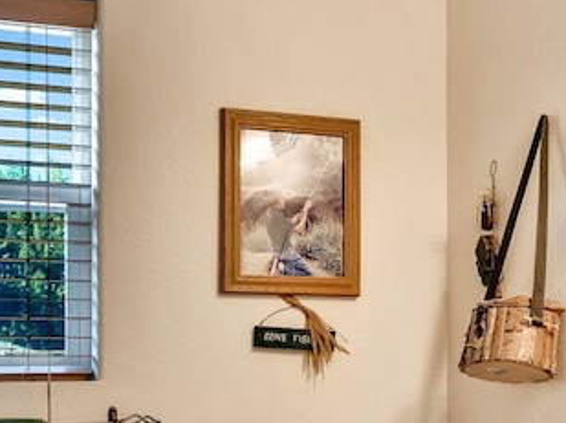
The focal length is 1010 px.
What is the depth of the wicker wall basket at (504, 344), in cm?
222.1
